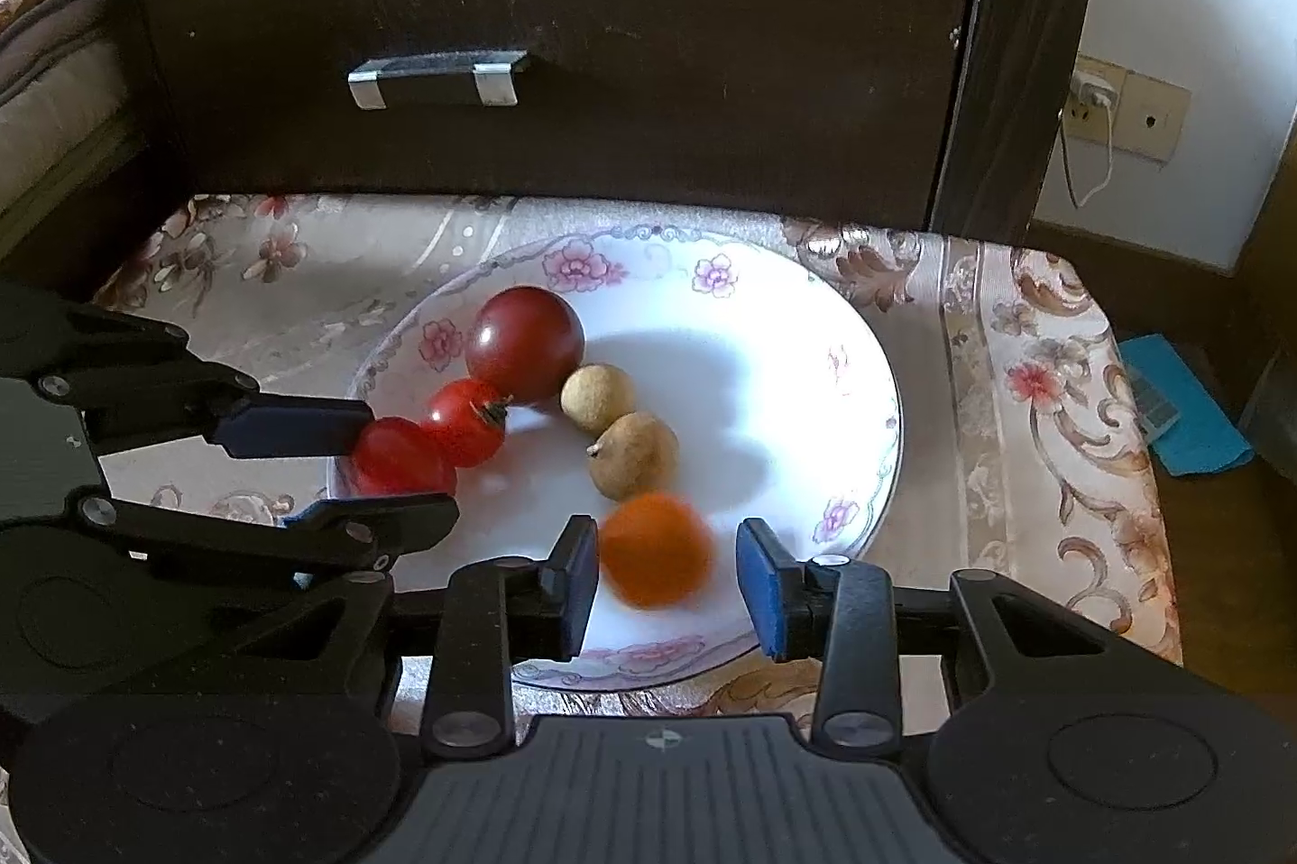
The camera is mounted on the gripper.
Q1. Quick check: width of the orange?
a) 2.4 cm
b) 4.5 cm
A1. a

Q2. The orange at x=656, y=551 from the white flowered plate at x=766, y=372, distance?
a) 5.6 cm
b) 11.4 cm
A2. b

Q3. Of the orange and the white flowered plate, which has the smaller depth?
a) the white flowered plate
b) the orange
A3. b

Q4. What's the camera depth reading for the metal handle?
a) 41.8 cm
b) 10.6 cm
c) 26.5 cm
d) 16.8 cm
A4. c

